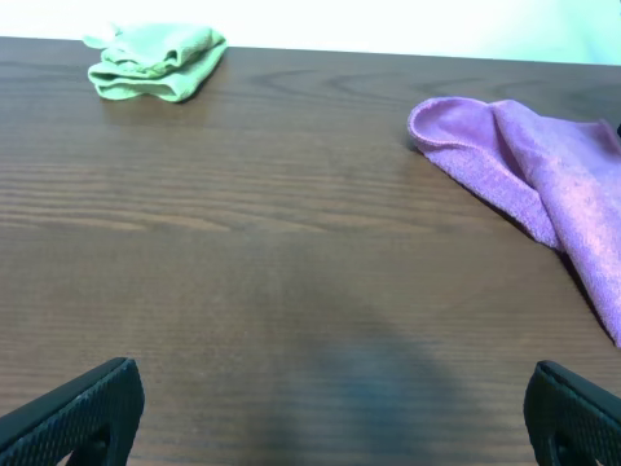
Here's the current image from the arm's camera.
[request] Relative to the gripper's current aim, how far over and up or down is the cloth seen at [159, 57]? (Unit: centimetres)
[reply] left 17.6 and up 4.6
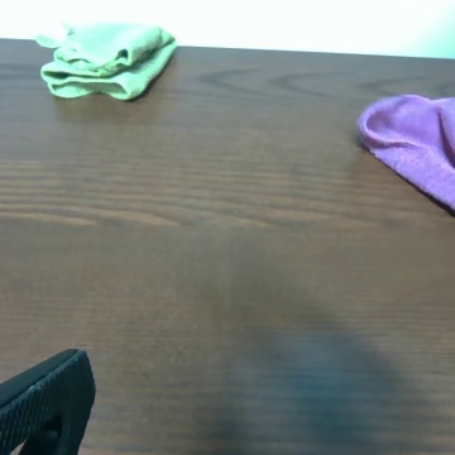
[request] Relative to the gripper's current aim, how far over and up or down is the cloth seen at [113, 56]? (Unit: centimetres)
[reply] left 17.3 and up 4.6
